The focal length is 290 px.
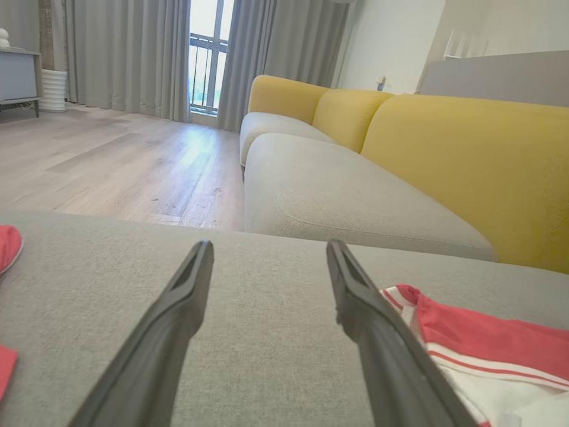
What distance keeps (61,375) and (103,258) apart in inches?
5.36

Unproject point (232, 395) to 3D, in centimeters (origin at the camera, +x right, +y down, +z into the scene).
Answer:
(-3.3, 11.5, 17.6)

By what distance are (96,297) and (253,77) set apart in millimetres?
3508

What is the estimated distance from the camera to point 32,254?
0.264 meters

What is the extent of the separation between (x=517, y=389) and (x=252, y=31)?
366.8cm

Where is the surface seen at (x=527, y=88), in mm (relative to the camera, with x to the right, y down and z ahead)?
(890, -457, 1091)

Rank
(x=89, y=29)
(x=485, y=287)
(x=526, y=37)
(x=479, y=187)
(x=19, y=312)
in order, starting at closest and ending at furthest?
(x=19, y=312) < (x=485, y=287) < (x=479, y=187) < (x=526, y=37) < (x=89, y=29)

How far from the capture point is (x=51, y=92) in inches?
94.92

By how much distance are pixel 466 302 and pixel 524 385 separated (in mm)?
131

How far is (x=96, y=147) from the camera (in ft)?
5.978

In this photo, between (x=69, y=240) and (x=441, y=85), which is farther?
(x=441, y=85)

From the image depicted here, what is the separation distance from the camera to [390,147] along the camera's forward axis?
1.353m

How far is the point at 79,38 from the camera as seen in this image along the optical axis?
290.6cm

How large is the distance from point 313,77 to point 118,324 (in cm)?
365.7

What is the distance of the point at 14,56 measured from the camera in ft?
6.080

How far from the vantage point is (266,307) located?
256 millimetres

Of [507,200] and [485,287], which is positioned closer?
[485,287]

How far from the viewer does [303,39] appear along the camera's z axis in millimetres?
3265

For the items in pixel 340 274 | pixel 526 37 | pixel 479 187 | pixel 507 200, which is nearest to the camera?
pixel 340 274

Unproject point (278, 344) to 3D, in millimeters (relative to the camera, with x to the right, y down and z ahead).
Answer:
(-4, 102, 221)

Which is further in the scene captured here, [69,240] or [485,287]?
[485,287]

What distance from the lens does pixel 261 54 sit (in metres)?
3.260

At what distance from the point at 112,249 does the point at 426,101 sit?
4.251 feet
